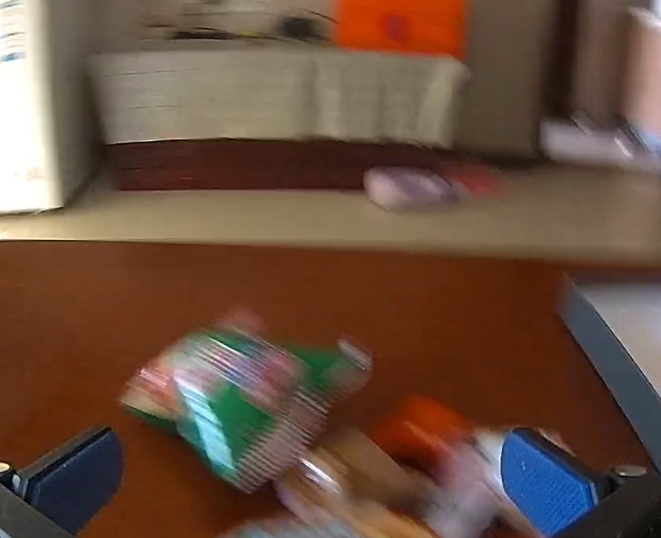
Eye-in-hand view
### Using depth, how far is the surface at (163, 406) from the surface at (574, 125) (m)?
3.50 m

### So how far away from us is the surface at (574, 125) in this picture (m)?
3.28 m

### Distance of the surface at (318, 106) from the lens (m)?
1.88 m

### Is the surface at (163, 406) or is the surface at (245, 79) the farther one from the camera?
the surface at (245, 79)

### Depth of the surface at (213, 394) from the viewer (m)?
0.29 m

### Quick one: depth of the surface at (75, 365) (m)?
0.42 m

